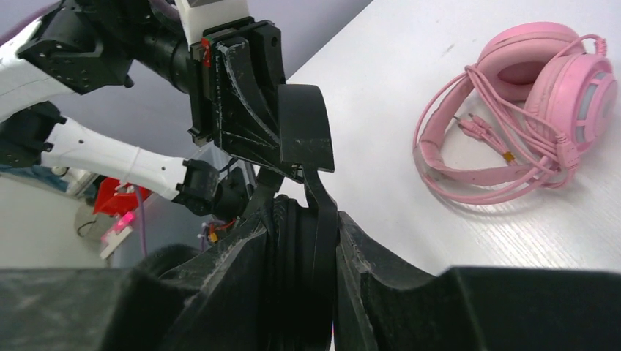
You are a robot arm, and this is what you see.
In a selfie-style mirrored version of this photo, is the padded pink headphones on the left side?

Yes.

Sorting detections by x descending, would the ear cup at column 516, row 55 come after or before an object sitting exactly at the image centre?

Before.

